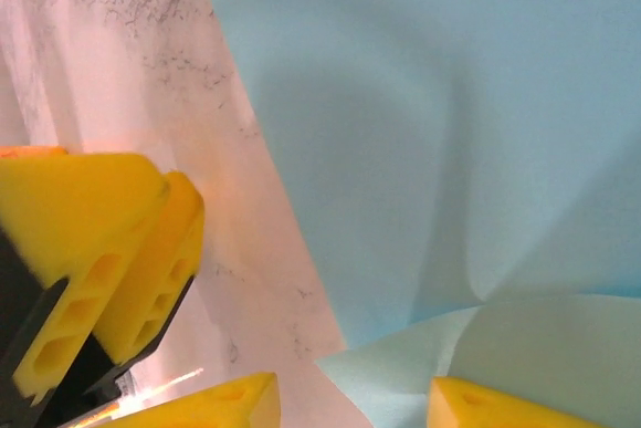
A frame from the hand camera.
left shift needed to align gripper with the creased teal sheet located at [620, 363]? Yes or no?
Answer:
No.
